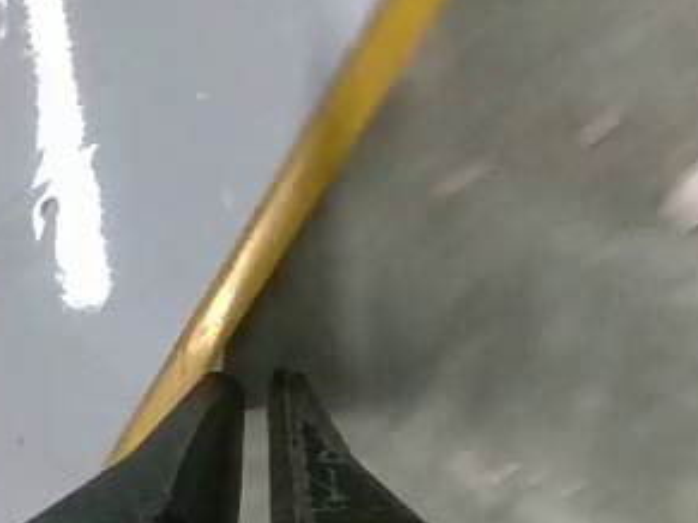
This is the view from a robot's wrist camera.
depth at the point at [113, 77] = 5.0 inches
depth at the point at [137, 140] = 5.1 inches
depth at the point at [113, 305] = 5.7 inches
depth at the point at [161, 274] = 5.6 inches
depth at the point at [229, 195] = 5.3 inches
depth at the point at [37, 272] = 5.6 inches
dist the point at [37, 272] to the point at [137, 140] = 1.1 inches
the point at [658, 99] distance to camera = 4.8 inches
